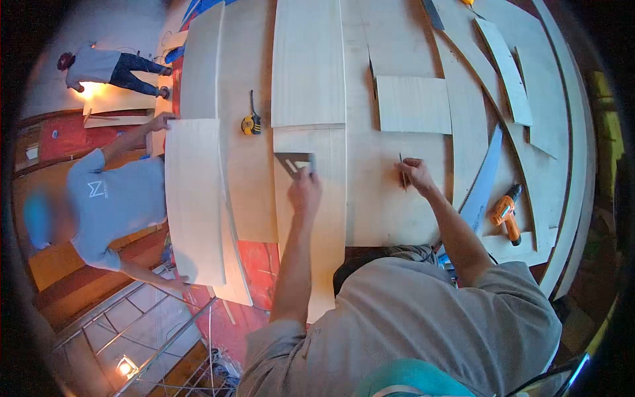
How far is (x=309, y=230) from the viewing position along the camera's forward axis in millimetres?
540

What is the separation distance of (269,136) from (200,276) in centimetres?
71.5

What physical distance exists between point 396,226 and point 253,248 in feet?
4.993

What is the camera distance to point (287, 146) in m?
0.665

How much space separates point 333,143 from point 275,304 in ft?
1.642

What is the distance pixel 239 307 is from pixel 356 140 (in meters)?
2.324

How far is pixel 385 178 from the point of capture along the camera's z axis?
0.630 meters

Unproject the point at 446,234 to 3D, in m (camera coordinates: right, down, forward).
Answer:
(0.331, 0.076, 0.451)

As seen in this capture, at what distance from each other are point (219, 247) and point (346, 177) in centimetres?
62.3

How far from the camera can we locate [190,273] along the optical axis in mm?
801

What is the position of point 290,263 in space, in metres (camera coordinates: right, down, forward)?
(-0.071, 0.143, 0.488)

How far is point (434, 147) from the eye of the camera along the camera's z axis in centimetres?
56.4

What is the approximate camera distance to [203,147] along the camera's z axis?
2.351 ft

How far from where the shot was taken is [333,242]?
0.725 m

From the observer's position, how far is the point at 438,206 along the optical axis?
493 millimetres

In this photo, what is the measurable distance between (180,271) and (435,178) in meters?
1.164

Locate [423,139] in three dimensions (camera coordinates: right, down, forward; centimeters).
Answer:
(33.4, -21.1, 56.7)

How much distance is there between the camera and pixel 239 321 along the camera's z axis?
7.115ft
